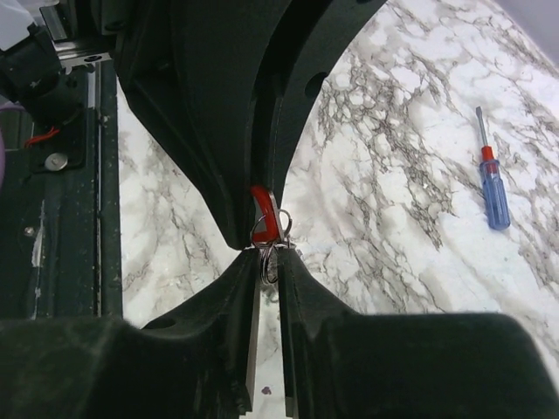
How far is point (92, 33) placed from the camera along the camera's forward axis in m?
0.111

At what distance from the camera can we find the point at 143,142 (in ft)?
1.594

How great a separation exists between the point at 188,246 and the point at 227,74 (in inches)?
14.22

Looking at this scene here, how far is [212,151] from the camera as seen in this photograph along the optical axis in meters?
0.100

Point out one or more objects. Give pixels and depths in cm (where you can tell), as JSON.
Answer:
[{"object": "keyring", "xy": [263, 210]}, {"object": "blue-and-red screwdriver", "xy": [493, 187], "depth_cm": 43.9}]

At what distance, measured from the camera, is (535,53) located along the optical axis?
57.9 cm

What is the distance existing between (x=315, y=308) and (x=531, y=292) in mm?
427

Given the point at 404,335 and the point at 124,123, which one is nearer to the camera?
the point at 404,335

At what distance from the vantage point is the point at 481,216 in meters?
0.438

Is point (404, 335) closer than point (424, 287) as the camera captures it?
Yes

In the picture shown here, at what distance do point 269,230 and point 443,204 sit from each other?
387mm

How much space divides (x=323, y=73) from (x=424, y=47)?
0.586m

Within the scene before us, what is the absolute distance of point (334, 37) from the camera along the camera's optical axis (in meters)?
0.086

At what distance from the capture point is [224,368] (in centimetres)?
7.1

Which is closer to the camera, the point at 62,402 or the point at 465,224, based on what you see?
the point at 62,402

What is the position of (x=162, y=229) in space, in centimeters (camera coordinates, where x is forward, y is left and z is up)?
(42.6, 15.0, -2.1)

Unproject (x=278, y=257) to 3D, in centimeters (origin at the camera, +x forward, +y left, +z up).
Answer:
(13.5, 0.2, -1.8)

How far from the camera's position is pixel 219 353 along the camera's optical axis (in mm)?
66
